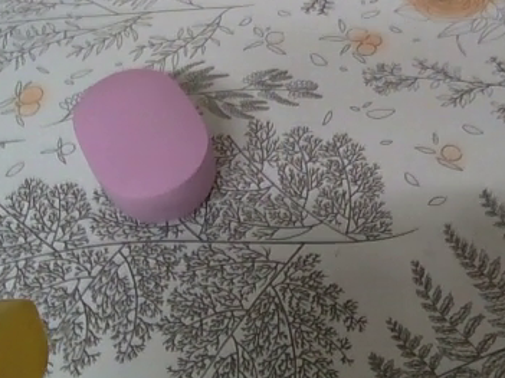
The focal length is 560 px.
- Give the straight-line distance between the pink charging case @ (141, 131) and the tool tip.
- ~12.0cm.
